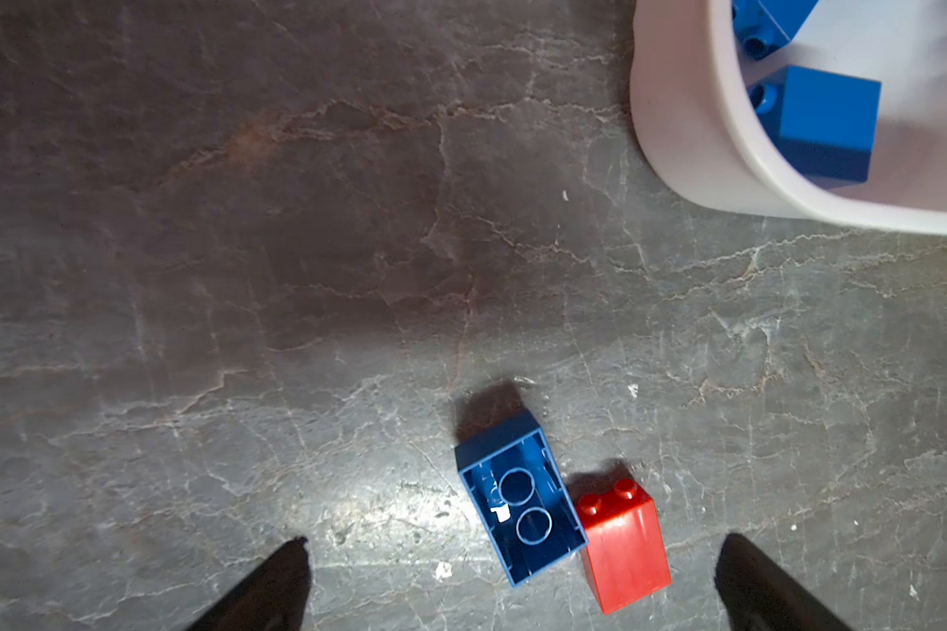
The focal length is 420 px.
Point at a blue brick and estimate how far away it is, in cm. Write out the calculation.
Location: (508, 468)
Endpoints: (490, 429), (553, 563)
Size in pixels = sqrt((553 - 490)**2 + (563 - 429)**2) = 148 px
Real size ~ 5.1 cm
Distance from the camera = focal length * real size / size in pixels = 420 * 5.1 / 148 = 14.5 cm
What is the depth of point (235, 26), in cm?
13.1
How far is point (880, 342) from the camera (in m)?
0.20
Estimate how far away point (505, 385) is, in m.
0.16
